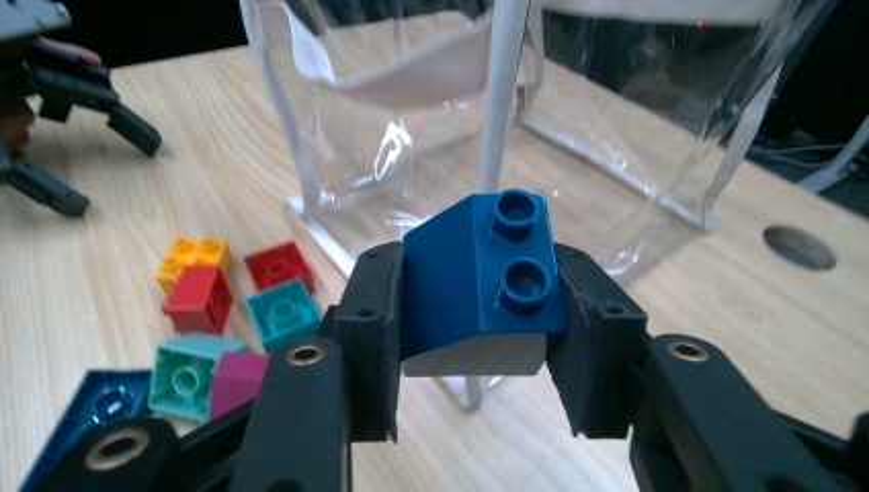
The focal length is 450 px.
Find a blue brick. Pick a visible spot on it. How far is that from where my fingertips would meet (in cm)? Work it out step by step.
Where the fingertips would meet: at (469, 272), depth ≈ 11.2 cm
Blue brick: at (285, 312), depth ≈ 24.4 cm
Ahead = object depth - fingertip depth = 24.4 - 11.2 = 13.2 cm
Right of the fingertips ≈ -9.0 cm
Down from the fingertips ≈ 3.0 cm
Straight-line distance = sqrt(ahead^2 + right^2 + down^2) = sqrt(13.2^2 + (-9.0)^2 + 3.0^2) = 16.3 cm
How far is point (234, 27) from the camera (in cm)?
129.8
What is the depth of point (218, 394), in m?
0.199
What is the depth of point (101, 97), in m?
0.333
